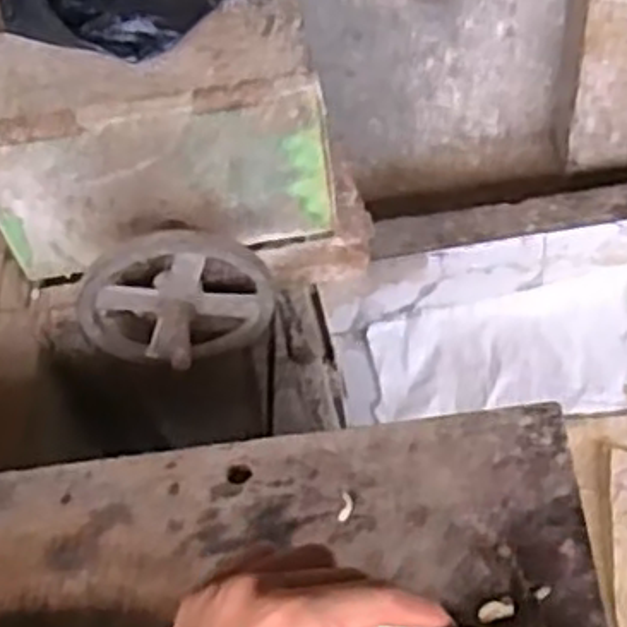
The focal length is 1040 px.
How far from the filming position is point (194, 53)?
1.000m

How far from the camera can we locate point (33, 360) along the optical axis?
1.165m

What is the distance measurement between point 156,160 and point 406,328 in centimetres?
84.6

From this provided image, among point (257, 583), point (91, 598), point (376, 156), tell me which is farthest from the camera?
point (376, 156)

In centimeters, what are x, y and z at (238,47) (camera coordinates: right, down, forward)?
(-7.1, -25.6, 100.1)

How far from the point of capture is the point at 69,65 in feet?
3.336

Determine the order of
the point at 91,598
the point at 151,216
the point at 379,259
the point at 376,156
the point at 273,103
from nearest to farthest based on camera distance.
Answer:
the point at 91,598 → the point at 273,103 → the point at 151,216 → the point at 379,259 → the point at 376,156

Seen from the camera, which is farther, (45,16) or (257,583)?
(45,16)

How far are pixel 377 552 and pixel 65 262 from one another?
1.791 feet

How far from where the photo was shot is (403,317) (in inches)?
71.72

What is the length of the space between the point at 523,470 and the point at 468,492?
0.044 metres

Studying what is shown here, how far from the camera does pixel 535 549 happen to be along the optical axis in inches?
28.63

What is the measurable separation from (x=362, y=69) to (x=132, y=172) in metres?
0.928

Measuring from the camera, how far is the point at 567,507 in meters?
0.742

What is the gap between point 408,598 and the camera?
40.0 cm

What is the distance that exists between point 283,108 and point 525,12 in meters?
1.033

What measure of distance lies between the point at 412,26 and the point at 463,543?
4.279ft

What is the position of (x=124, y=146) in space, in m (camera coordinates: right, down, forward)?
(-0.185, -0.164, 1.028)

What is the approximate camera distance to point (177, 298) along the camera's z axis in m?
1.054

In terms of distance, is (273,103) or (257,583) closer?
(257,583)

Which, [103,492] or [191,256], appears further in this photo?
[191,256]

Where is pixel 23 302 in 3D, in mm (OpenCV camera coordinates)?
(-319, -12, 1157)

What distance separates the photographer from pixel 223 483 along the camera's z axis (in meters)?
0.798
